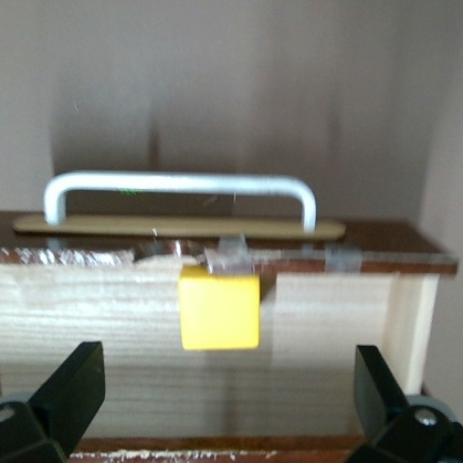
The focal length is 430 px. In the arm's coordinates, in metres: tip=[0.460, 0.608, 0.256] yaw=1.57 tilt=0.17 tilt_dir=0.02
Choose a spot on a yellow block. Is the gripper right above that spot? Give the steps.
Yellow block: pixel (218, 303)
Where the gripper would land: (239, 270)
Error right in the picture: about -0.015 m
Error up in the picture: about -0.032 m
Picture right, in the arm's axes = (cos(yaw), sin(yaw)) = (cos(1.57), sin(1.57)) = (0.001, 1.000)
Picture up, in the arm's axes = (-sin(yaw), cos(yaw)) = (-1.000, 0.001)
Move = error right * picture right + error up * picture up = -0.015 * (0.001, 1.000) + (-0.032) * (-1.000, 0.001) = (0.032, -0.015) m
Goal = tip + move = (0.460, 0.608) + (0.032, -0.015) = (0.492, 0.593) m
Length of the move = sqrt(0.032^2 + (-0.015)^2) = 0.035 m
Lined up (within 0.02 m)? 0.035 >= 0.02, so no
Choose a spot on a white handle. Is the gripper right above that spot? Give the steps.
White handle: pixel (156, 181)
Where the gripper would land: (239, 270)
Error right in the picture: about -0.050 m
Error up in the picture: about 0.041 m
Picture right, in the arm's axes = (cos(yaw), sin(yaw)) = (cos(1.57), sin(1.57)) = (0.001, 1.000)
Picture up, in the arm's axes = (-sin(yaw), cos(yaw)) = (-1.000, 0.001)
Move = error right * picture right + error up * picture up = -0.050 * (0.001, 1.000) + 0.041 * (-1.000, 0.001) = (-0.041, -0.050) m
Goal = tip + move = (0.460, 0.608) + (-0.041, -0.050) = (0.419, 0.558) m
Length of the move = sqrt((-0.041)^2 + (-0.050)^2) = 0.065 m
Lined up (within 0.02 m)? 0.065 >= 0.02, so no
